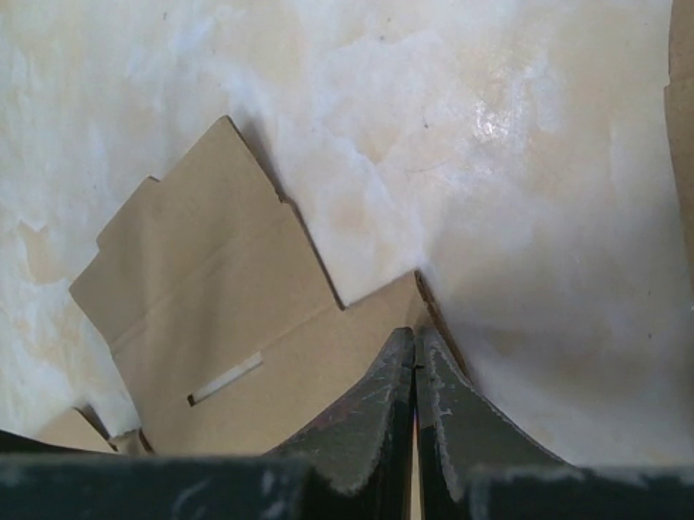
farther of the spot at (259, 102) and the spot at (38, 314): The spot at (38, 314)
the spot at (428, 368) depth from viewpoint: 11.5 cm
camera depth of the spot at (693, 182): 10.5 cm
the spot at (65, 465)/the spot at (177, 112) farther from lens: The spot at (177, 112)
the spot at (177, 112) ↔ the spot at (657, 191) distance: 15.6 cm
